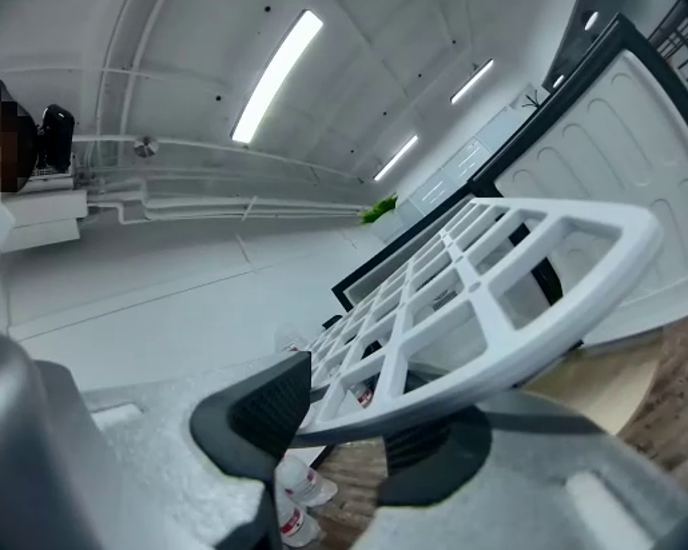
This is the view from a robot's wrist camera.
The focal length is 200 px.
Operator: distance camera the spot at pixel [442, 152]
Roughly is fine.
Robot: Roughly 3.9 meters.
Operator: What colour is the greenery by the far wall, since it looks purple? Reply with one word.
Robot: Green
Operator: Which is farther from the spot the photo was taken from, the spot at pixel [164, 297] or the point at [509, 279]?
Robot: The spot at pixel [164, 297].
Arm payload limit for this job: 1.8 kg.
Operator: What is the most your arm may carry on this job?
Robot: The arm may carry at most 1.8 kg.
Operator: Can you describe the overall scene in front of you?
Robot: I'm looking up at a tilted angle into a bright room with white walls, pipes and long ceiling lights. A white openwork grid is close to my dark-tipped gripper, with plastic bottles below it and a white panel with dark edging to the right. There is also a bit of greenery further back and wood-look flooring at the bottom.
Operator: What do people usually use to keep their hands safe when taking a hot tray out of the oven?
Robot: Oven mitts
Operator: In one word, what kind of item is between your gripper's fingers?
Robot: Grid
